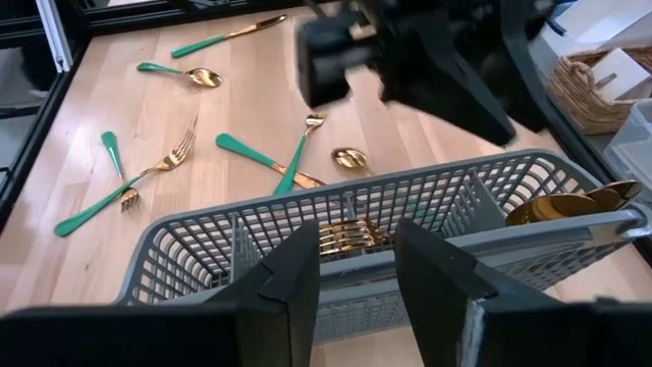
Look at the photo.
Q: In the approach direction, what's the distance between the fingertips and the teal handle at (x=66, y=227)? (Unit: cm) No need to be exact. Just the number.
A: 26
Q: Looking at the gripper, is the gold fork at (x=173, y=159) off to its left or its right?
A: left
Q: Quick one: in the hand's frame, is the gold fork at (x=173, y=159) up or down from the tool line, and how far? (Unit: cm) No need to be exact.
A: 7 down
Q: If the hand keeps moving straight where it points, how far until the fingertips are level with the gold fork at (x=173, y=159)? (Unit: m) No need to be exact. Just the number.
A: 0.33
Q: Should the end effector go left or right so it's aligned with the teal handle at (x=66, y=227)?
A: left
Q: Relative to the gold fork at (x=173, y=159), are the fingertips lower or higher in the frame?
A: lower
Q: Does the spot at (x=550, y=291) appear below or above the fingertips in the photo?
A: below
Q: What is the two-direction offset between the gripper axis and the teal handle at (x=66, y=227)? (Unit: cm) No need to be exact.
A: 32 left / 14 down
